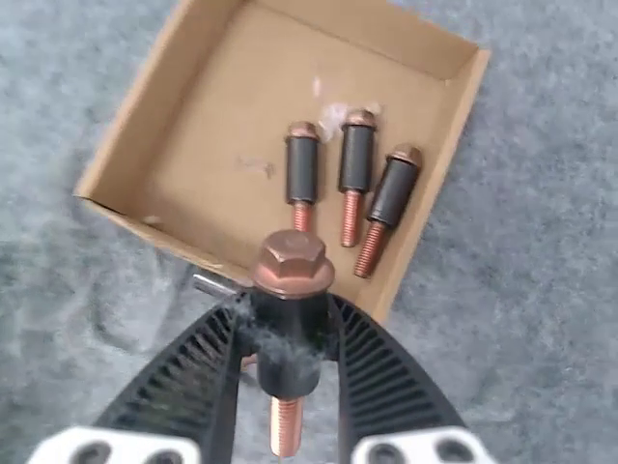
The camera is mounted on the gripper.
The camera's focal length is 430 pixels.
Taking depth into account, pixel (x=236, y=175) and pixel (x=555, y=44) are 217 millimetres apart.
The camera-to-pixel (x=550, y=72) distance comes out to 272 millimetres.
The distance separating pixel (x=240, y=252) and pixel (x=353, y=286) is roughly 67 millimetres.
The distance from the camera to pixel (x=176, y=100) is 248 millimetres.
